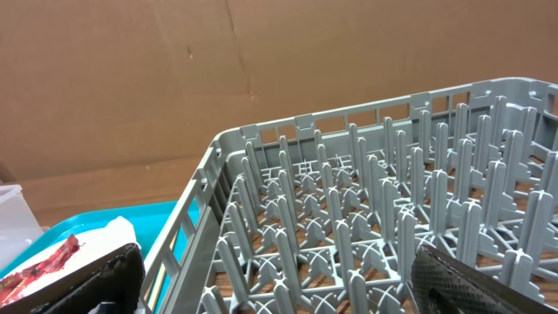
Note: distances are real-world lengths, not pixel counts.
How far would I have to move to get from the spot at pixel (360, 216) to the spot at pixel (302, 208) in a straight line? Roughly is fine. Approx. 87mm.
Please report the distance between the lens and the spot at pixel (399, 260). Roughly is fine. Approx. 250mm.
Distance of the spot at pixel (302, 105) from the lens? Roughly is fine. Approx. 583mm.
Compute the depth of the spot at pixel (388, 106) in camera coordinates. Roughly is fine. Approx. 450mm.
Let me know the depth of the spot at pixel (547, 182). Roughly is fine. Approx. 273mm.
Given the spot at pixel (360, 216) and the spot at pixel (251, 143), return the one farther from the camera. The spot at pixel (251, 143).
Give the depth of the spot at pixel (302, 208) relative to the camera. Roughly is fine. Approx. 389mm.
